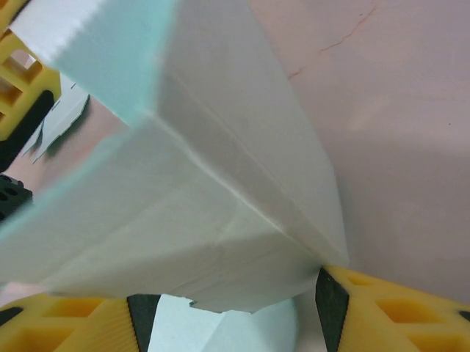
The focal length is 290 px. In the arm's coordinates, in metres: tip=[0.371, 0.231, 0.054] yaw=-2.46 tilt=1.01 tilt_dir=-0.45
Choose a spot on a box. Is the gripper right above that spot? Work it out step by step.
Box: at (205, 206)
Spot straight below the gripper: (237, 279)
Gap right in the picture ≈ 0.020 m, after correcting for the viewing angle (in raw pixels, the point is left of the landing spot)
Gap up in the picture ≈ 0.011 m
Picture right, in the arm's axes = (cos(yaw), sin(yaw)) = (cos(-2.46), sin(-2.46)) = (-0.777, -0.630)
Picture up, in the arm's axes = (-sin(yaw), cos(yaw)) = (0.630, -0.777)
Move = gap right · picture right + gap up · picture up = 0.020 · (-0.777, -0.630) + 0.011 · (0.630, -0.777) = (-0.009, -0.021) m
Goal = tip + move = (0.371, 0.231) + (-0.009, -0.021) = (0.362, 0.210) m
Distance to move = √((-0.009)² + (-0.021)²) = 0.023 m
Lined up (within 0.02 m)? 0.023 ≥ 0.02, so no
